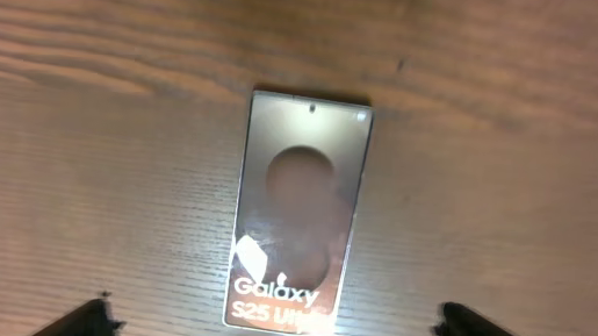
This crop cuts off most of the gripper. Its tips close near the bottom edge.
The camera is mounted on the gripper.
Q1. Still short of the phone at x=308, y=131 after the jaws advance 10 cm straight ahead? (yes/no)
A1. Yes.

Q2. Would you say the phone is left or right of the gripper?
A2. Right.

